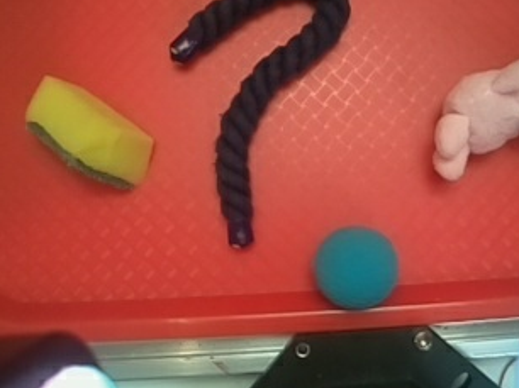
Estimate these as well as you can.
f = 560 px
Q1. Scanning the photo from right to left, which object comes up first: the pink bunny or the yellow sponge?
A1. The pink bunny.

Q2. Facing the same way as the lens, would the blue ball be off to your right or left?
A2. Right.

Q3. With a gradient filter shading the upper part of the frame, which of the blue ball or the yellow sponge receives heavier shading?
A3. The yellow sponge.

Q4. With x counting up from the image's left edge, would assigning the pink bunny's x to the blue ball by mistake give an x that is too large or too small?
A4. Too large.

